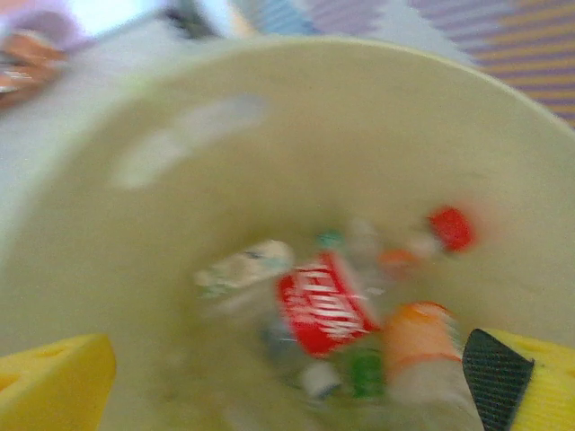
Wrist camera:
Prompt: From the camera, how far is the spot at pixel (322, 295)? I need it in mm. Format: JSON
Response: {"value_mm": 219}

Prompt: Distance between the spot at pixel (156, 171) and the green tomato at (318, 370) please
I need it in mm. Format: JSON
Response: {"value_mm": null}

